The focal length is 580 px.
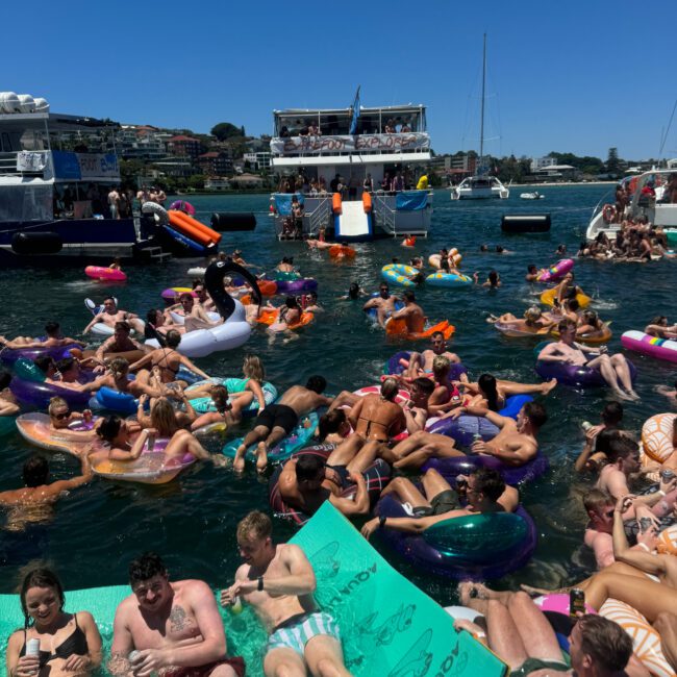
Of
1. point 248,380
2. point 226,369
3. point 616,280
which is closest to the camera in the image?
point 248,380

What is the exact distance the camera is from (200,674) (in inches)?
158

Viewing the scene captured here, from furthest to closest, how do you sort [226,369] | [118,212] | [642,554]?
[118,212] > [226,369] > [642,554]

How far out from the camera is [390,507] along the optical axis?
590cm

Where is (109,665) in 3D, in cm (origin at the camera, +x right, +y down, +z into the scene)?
(-161, 230, 408)

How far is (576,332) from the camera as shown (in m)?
12.1

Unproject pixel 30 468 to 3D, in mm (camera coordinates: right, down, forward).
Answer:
(-3494, 1472, 6566)

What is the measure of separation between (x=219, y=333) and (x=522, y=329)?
6.64m

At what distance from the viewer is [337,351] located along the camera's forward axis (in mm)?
12609

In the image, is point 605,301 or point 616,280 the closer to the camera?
point 605,301

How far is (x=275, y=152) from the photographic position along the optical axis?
108ft

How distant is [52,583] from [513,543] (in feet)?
12.4

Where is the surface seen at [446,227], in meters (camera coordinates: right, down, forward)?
(7.49, -7.71, 40.22)

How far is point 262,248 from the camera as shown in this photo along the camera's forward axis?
99.3ft

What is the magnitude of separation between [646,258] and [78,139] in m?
27.6

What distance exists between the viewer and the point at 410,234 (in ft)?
102

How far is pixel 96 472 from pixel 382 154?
93.0ft

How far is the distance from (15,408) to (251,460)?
4108 mm

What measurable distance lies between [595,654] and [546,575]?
8.13 feet

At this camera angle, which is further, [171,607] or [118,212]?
[118,212]

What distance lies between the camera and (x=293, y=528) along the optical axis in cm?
632

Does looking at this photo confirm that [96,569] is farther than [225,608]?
Yes

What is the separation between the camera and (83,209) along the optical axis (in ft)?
82.7
